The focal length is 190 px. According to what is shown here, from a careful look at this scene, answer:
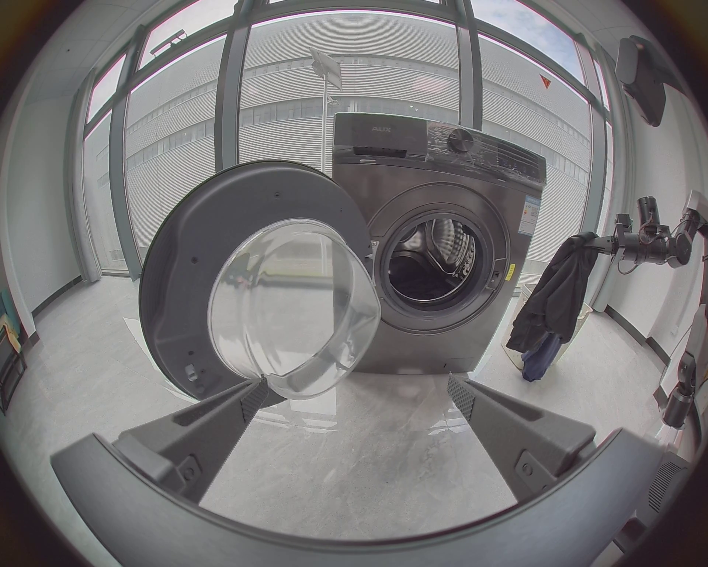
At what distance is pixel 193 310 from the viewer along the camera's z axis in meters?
0.19

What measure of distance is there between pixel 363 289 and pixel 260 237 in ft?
0.66

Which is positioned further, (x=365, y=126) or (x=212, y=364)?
(x=365, y=126)

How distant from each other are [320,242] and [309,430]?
57.8 centimetres

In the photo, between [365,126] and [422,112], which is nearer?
[365,126]

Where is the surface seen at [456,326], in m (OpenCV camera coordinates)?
(0.343, 0.146, 0.586)

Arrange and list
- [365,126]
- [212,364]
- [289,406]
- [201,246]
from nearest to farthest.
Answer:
1. [201,246]
2. [212,364]
3. [365,126]
4. [289,406]

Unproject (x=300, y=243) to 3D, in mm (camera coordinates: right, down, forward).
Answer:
(-81, -60, 282)

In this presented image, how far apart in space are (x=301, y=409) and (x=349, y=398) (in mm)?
174

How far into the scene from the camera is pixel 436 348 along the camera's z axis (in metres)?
0.63

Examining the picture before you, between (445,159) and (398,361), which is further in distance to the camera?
(398,361)

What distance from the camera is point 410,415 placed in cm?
56.3

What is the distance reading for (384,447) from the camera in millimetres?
467

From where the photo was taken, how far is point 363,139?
363 millimetres

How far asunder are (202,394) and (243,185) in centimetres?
29.3

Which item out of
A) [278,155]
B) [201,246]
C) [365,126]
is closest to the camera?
[201,246]

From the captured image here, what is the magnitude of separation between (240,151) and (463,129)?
1.32 metres

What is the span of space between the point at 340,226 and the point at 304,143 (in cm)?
105.7

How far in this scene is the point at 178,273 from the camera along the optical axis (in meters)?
0.16

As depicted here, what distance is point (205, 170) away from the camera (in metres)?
0.98

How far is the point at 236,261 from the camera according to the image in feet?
0.71

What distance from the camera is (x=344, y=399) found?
0.62 metres

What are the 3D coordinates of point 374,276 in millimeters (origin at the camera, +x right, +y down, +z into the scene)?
(58, -17, 528)
